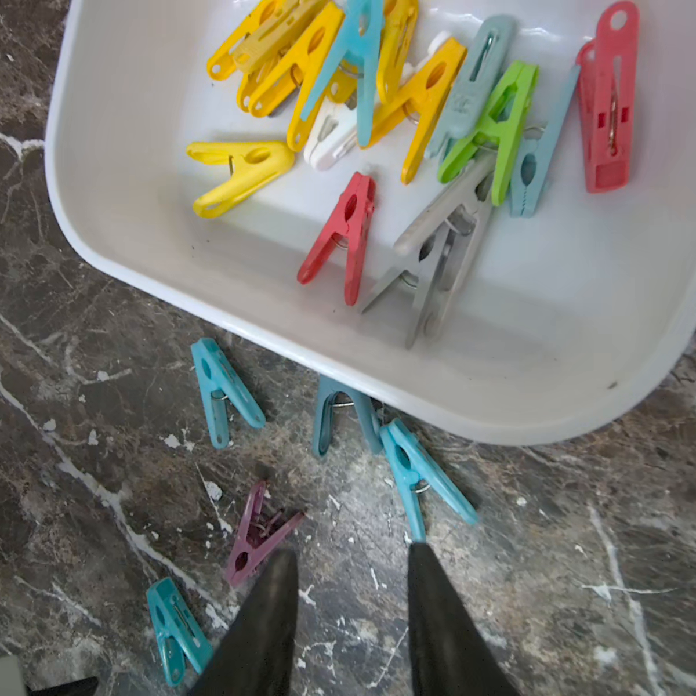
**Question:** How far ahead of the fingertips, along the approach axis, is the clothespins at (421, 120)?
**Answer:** About 5.2 in

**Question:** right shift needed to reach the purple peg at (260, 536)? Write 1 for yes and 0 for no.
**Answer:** 0

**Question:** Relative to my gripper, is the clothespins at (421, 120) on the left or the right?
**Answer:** Right

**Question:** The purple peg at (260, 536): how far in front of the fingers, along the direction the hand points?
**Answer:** About 3.2 in

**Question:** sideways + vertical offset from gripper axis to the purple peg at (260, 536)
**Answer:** Left 2.0 in, down 3.6 in

